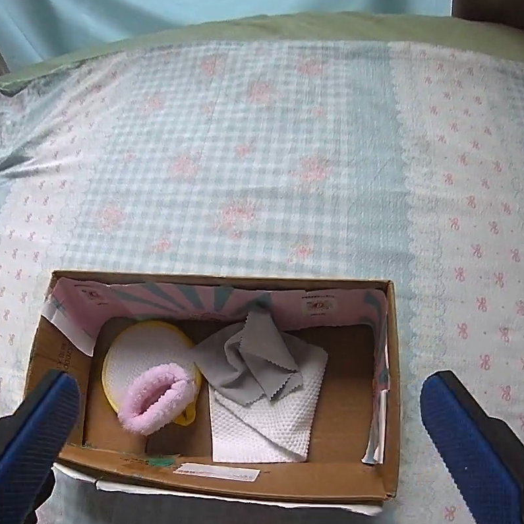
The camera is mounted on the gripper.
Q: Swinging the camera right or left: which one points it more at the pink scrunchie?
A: left
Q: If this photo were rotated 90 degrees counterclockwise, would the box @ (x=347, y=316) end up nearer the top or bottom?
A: top
